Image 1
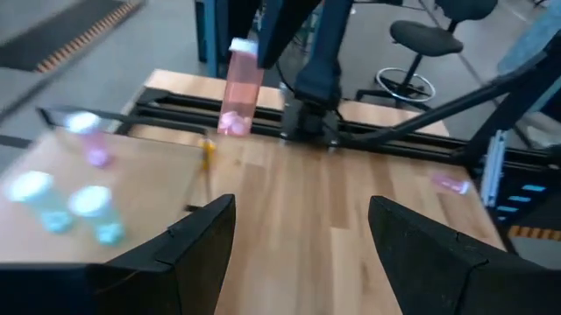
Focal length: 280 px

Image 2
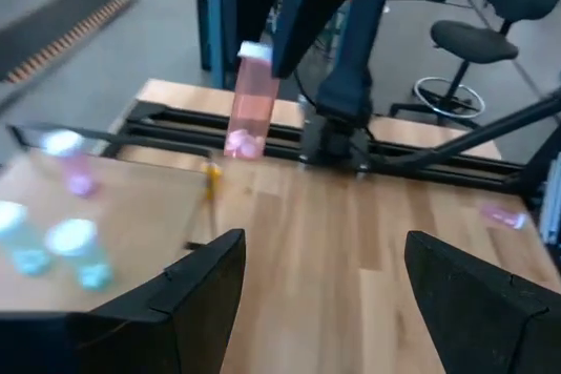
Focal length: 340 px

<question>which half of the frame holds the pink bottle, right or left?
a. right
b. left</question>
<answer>b.</answer>
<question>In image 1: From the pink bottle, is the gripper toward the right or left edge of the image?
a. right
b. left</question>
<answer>a.</answer>
